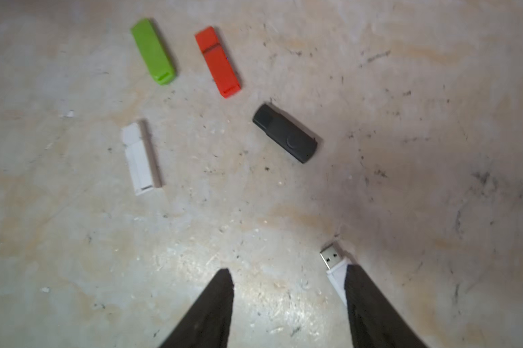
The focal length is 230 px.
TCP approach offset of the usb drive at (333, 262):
0.051 m
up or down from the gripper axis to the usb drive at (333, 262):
down
